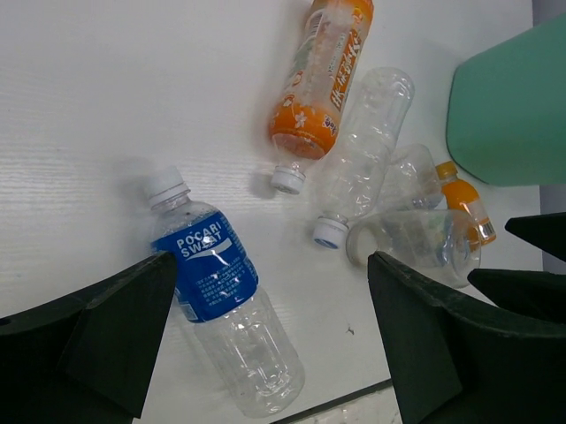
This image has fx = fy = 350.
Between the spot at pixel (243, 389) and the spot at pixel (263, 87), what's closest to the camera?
the spot at pixel (243, 389)
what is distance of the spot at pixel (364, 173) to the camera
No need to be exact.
14 inches
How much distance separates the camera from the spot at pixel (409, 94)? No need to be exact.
15 inches
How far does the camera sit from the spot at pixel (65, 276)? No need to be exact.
10 inches
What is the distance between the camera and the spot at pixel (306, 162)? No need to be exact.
14 inches
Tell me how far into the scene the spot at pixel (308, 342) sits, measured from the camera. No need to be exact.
14 inches
